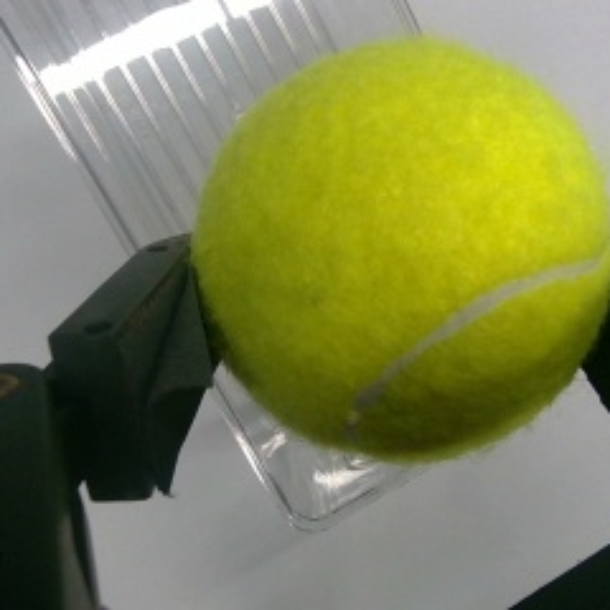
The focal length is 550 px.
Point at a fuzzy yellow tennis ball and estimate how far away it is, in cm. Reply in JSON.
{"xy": [402, 250], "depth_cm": 5.8}
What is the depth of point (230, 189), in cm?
6.8
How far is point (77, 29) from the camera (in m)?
0.203
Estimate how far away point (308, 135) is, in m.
0.062
